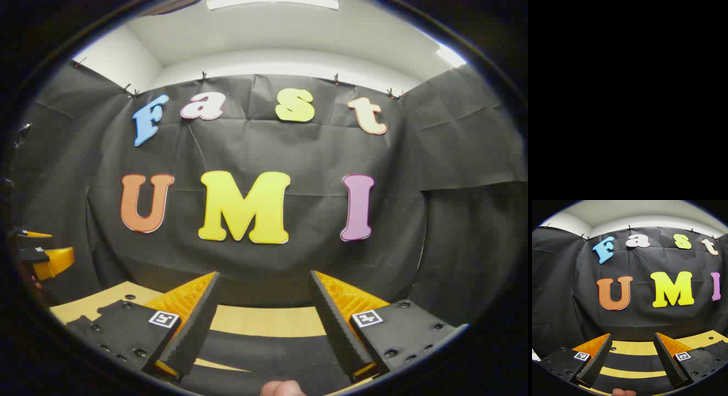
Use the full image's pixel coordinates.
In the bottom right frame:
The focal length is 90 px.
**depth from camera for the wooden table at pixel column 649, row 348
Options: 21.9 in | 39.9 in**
21.9 in

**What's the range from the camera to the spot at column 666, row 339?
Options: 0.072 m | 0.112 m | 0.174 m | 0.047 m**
0.112 m

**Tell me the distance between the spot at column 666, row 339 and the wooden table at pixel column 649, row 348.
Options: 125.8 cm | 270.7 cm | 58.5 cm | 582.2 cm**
58.5 cm

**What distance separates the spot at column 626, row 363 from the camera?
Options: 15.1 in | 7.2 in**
15.1 in

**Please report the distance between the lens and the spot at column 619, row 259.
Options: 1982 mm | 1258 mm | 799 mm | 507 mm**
799 mm

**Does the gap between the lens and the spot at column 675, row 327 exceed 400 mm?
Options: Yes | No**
Yes

